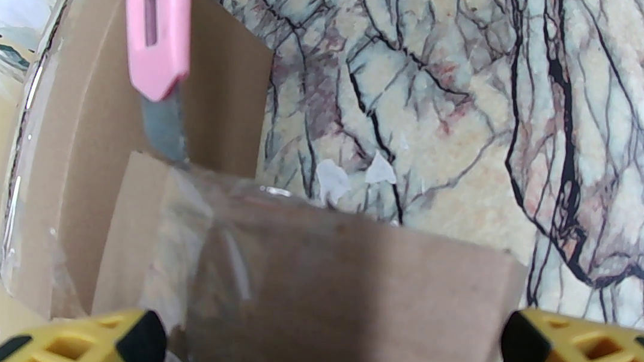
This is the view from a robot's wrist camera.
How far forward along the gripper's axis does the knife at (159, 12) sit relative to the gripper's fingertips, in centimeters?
5.2 centimeters

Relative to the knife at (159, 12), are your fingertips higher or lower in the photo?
Lower

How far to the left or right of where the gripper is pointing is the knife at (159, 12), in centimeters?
Left by 4.4 centimeters

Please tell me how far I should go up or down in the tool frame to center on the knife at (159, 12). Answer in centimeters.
Up by 6.7 centimeters

